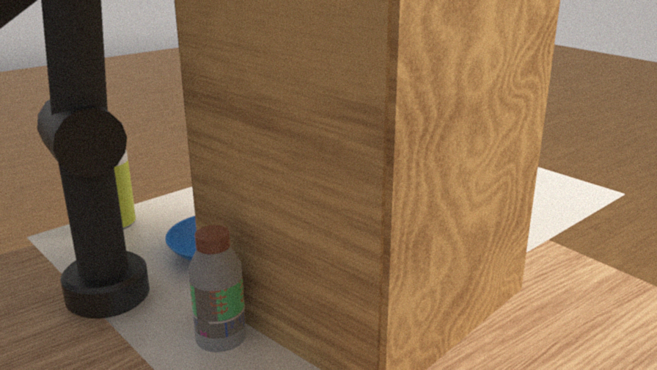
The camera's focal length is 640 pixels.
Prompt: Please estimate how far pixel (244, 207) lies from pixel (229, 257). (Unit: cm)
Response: 4.6 centimetres

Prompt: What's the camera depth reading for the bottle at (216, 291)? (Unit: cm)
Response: 55.5 centimetres

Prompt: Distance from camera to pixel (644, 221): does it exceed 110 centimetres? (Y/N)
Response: Y

